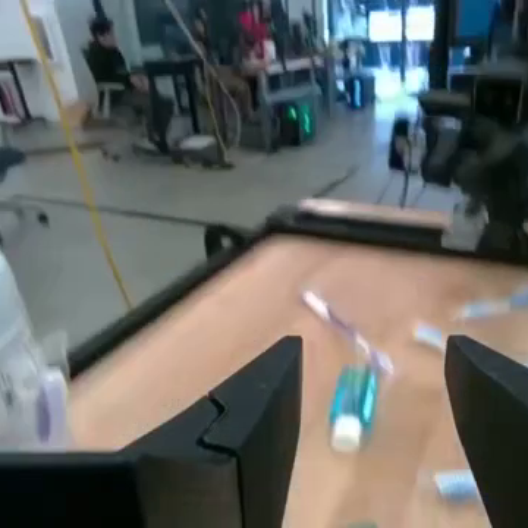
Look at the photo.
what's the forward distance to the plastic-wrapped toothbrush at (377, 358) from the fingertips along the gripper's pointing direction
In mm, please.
331 millimeters.
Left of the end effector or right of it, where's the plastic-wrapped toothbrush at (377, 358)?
Right.
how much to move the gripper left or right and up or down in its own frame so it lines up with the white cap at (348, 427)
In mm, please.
Right by 5 millimeters, then down by 195 millimeters.
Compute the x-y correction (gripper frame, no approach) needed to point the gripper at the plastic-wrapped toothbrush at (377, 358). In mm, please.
Right by 40 millimeters, then down by 198 millimeters.
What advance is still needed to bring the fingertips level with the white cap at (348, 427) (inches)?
9 inches.
